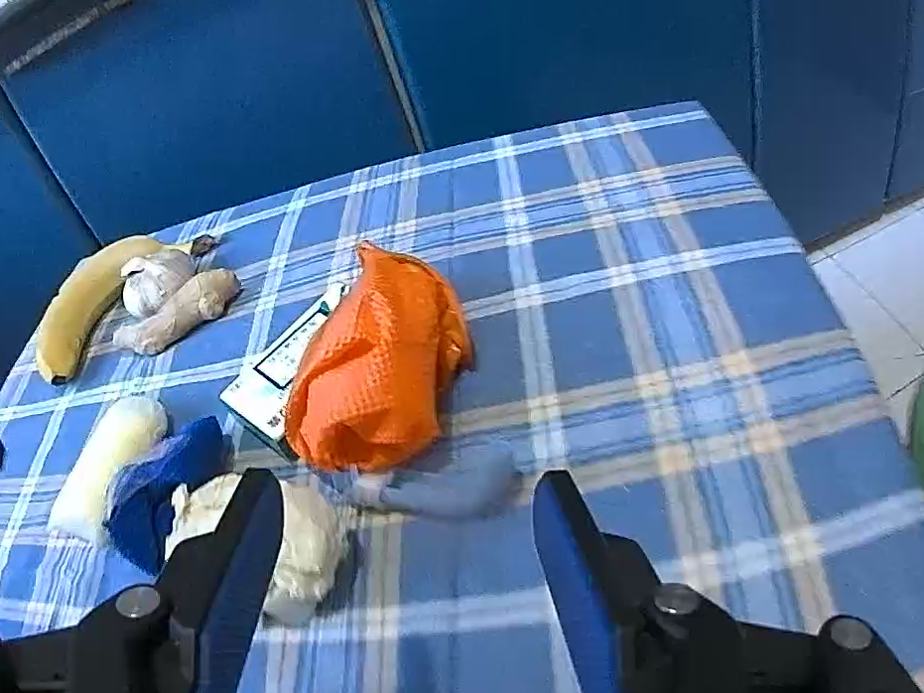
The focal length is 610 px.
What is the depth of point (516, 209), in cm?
35.4
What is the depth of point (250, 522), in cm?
10.1
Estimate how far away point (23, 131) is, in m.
0.527
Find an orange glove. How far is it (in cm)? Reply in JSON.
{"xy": [376, 370], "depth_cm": 22.2}
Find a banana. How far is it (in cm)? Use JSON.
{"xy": [89, 290], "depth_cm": 41.3}
